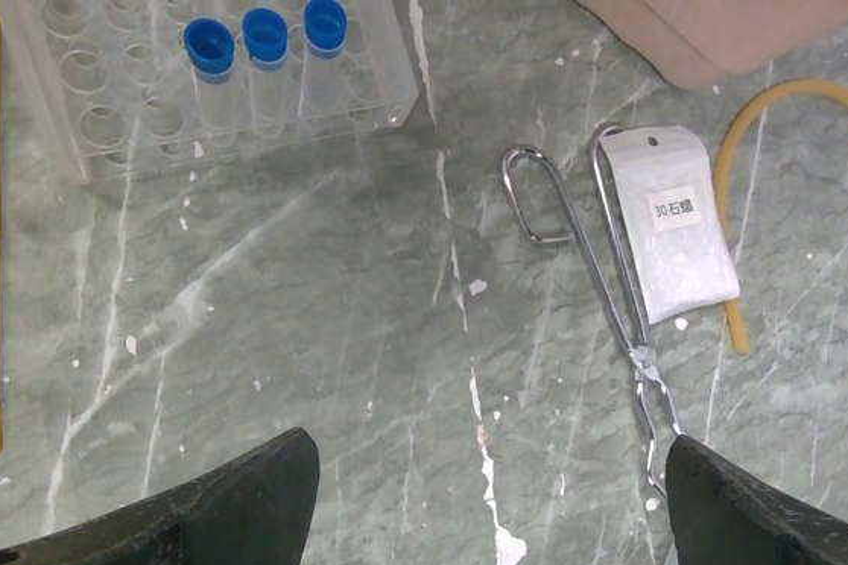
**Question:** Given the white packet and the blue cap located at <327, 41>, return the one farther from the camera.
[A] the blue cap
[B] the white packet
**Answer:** B

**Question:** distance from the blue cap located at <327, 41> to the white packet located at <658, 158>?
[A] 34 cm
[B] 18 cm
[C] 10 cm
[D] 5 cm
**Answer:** B

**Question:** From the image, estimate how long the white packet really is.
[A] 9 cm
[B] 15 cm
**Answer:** A

